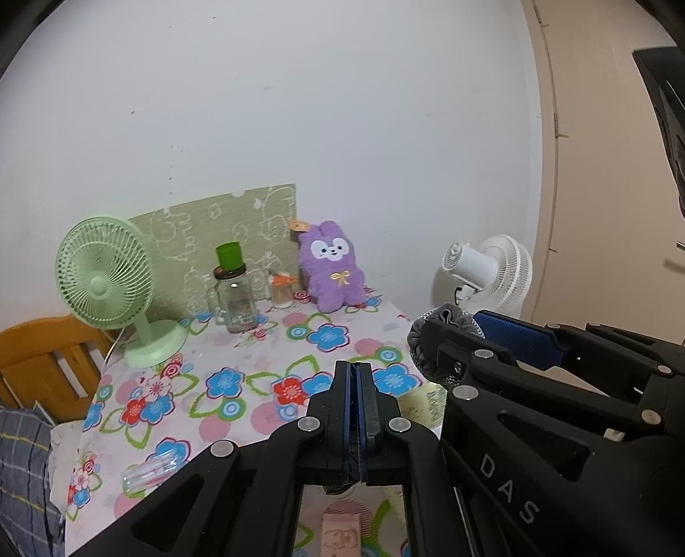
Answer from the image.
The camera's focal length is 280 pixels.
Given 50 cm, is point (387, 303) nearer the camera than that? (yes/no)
No

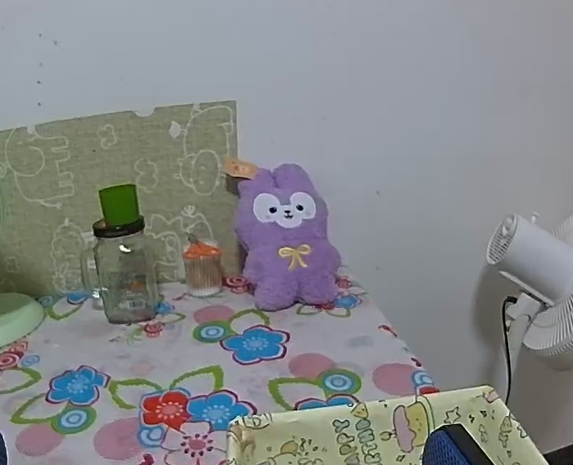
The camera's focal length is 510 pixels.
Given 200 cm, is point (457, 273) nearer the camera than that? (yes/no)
Yes

